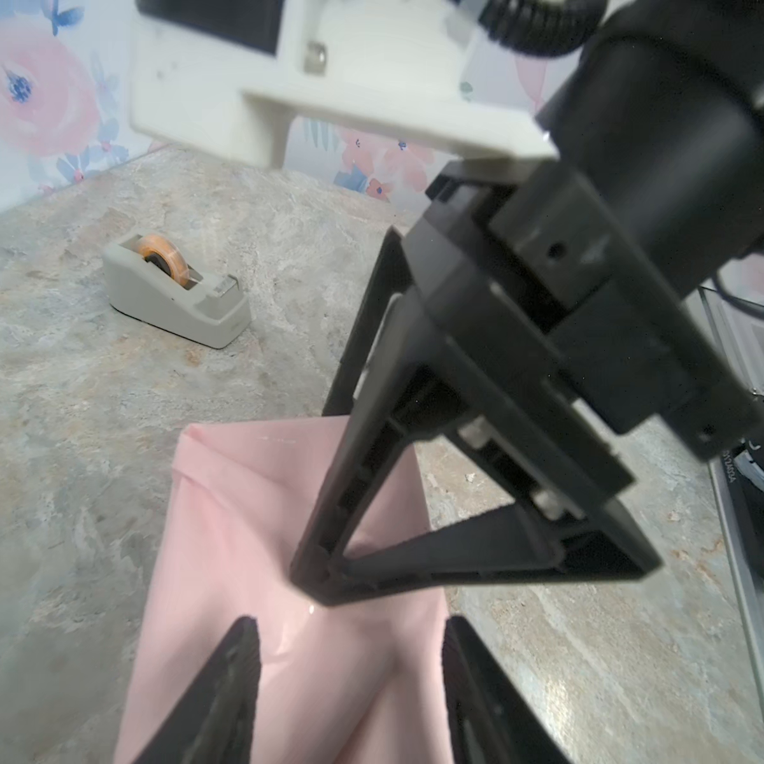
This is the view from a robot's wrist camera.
**the beige tape dispenser, width
A) 5.6 centimetres
B) 10.1 centimetres**
A) 5.6 centimetres

**Need depth of the beige tape dispenser from the camera.
A) 35.0 centimetres
B) 18.0 centimetres**
A) 35.0 centimetres

**How far away does the pink paper sit from the point where this was shot?
A) 47.2 centimetres
B) 12.4 centimetres
C) 24.2 centimetres**
B) 12.4 centimetres

